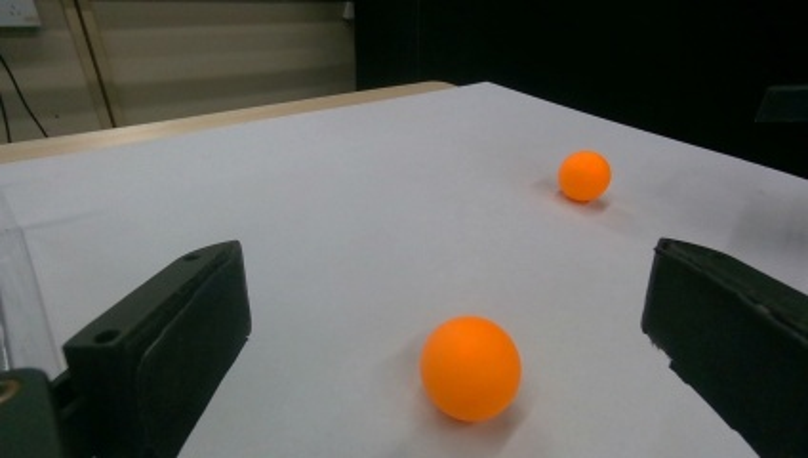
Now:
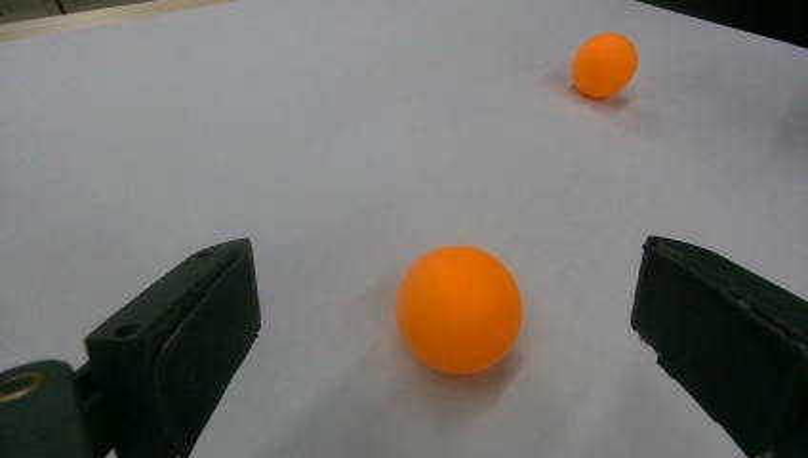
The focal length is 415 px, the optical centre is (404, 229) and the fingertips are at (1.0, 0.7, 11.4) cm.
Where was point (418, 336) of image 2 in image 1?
[438, 387]
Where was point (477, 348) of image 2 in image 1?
[486, 395]
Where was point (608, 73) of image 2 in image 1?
[589, 182]
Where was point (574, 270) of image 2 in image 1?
[567, 341]
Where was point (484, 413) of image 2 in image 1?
[493, 456]
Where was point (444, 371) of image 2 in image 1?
[459, 418]
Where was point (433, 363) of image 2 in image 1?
[450, 410]
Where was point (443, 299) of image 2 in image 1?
[459, 355]
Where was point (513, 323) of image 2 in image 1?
[515, 379]
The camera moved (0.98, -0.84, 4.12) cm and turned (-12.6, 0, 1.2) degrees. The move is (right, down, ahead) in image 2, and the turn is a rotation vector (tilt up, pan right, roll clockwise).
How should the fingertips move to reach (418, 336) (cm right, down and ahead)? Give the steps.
In image 1: (438, 387)
Lens distortion: small
Without the rotation = (438, 387) rotated by (12.6, 0, -1.2) degrees = (438, 288)
Parallax in y = 288 - 336 = -48 px
Pixels from centre = 288 - 229 = 59 px
Depth = (focal length * move down - pixels from centre * move ahead) / parallax = (415 * (-0.84) - 59 * 4.12) / (-48) = (-348.6 - 243.08) / (-48) = -591.68 / (-48) = 12.3 cm
Right of the camera = (x - centre x) * depth / focal length = (418 - 404) * 12.3 / 415 = 0.4 cm
Down from the camera = (y - centre y) * depth / focal length = (336 - 229) * 12.3 / 415 = 3.2 cm
From the fingertips = (right, down, depth) - fingertips = (0.4, 3.2, 12.3) - (1.0, 0.7, 11.4) = (-0.6, 2.5, 0.9) cm
Between the fingers? no
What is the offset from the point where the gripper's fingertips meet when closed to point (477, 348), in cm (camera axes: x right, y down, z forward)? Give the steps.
In image 1: (486, 395)
Lens distortion: small
Without the rotation = (486, 395) rotated by (12.6, 0, -1.2) degrees = (483, 295)
Parallax in y = 295 - 348 = -53 px
Pixels from centre = 295 - 229 = 66 px
Depth = (focal length * move down - pixels from centre * move ahead) / parallax = (415 * (-0.84) - 66 * 4.12) / (-53) = (-348.6 - 271.92) / (-53) = -620.52 / (-53) = 11.7 cm
Right of the camera = (x - centre x) * depth / focal length = (477 - 404) * 11.7 / 415 = 2.1 cm
Down from the camera = (y - centre y) * depth / focal length = (348 - 229) * 11.7 / 415 = 3.4 cm
From the fingertips = (right, down, depth) - fingertips = (2.1, 3.4, 11.7) - (1.0, 0.7, 11.4) = (1.1, 2.7, 0.3) cm
Between the fingers? no
